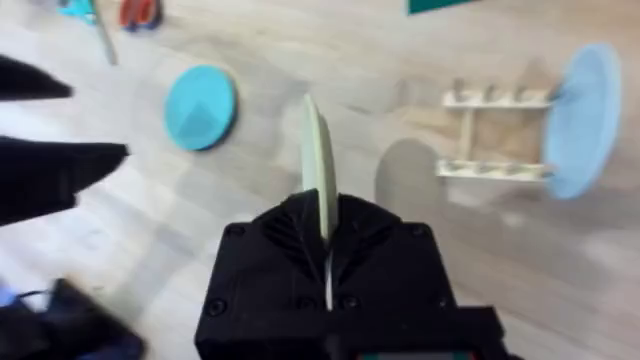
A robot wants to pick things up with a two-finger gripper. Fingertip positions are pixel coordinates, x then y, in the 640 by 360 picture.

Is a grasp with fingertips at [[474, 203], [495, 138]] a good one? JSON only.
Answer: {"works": true}

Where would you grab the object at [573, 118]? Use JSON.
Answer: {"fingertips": [[552, 55], [631, 52]]}

